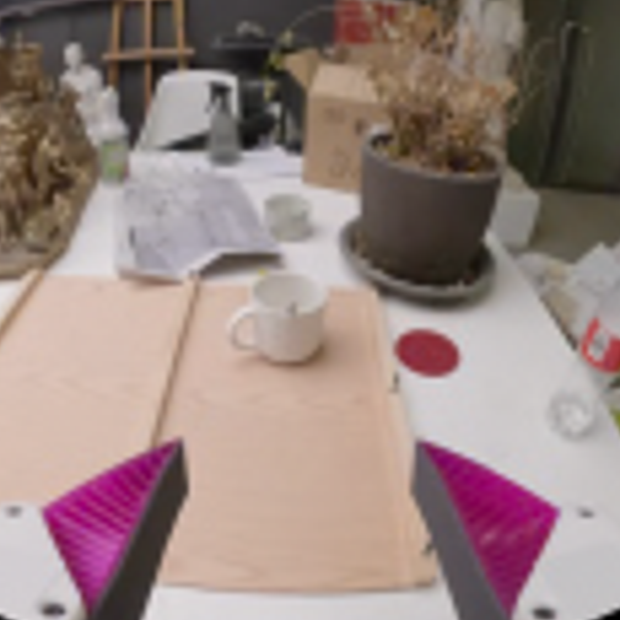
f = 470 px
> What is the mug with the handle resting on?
The mug is resting on a light wooden board.
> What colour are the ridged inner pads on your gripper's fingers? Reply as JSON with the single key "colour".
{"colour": "magenta"}
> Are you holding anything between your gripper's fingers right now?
No, there is nothing between my gripper's fingers.
> Is the spot at pixel (283, 326) further away from the camera than the spot seen at (434, 88)? (Y/N)
N
